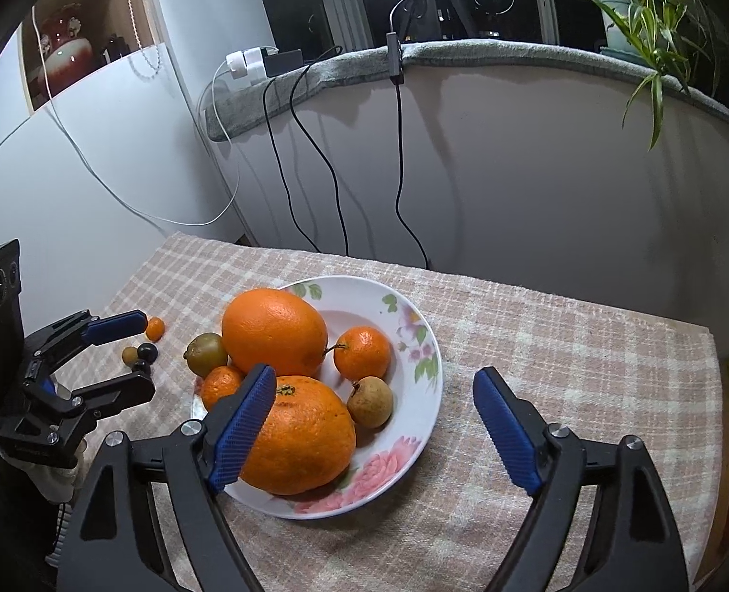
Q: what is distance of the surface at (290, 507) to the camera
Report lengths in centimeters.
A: about 12.4 cm
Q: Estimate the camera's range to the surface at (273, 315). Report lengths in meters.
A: about 0.175 m
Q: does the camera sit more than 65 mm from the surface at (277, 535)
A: yes
